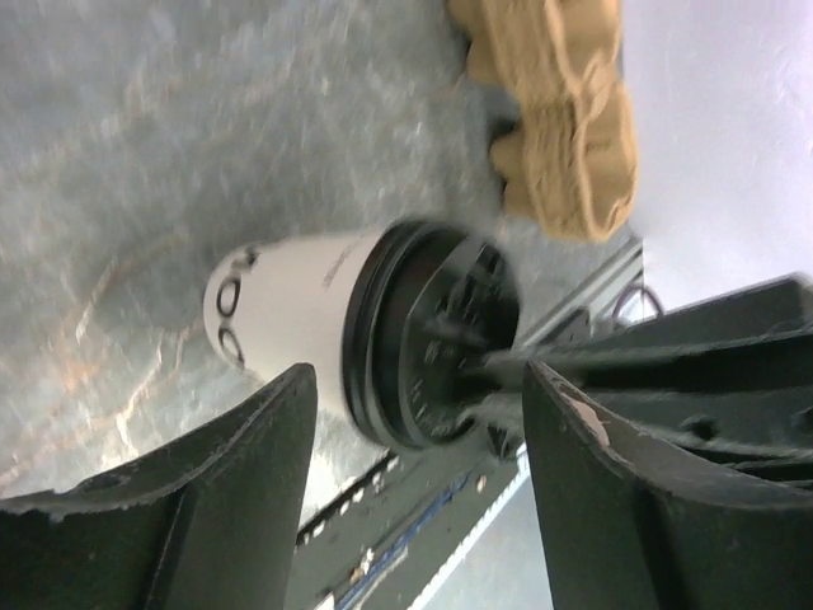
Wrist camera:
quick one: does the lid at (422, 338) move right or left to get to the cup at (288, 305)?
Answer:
left
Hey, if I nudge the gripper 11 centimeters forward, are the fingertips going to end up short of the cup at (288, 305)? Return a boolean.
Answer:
False
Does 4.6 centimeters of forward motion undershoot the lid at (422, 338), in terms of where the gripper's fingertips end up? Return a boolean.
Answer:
False
